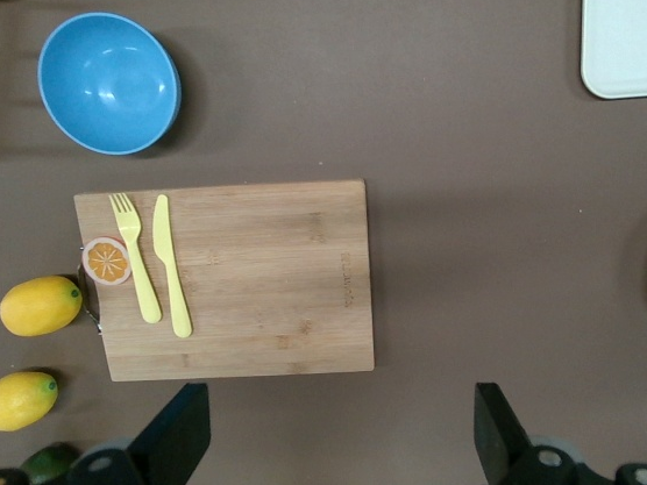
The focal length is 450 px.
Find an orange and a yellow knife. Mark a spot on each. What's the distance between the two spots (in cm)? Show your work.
Orange: at (105, 257), depth ≈ 52.0 cm
Yellow knife: at (162, 223), depth ≈ 51.4 cm
Difference across the image ≈ 8.0 cm
Depth difference = 52.0 - 51.4 = 0.6 cm
Total distance = √(difference across the image² + depth difference²) = √(8.0² + 0.6²) = 8.0 cm
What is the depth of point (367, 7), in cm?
47.7
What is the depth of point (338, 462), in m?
0.60
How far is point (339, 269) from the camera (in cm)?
52.8
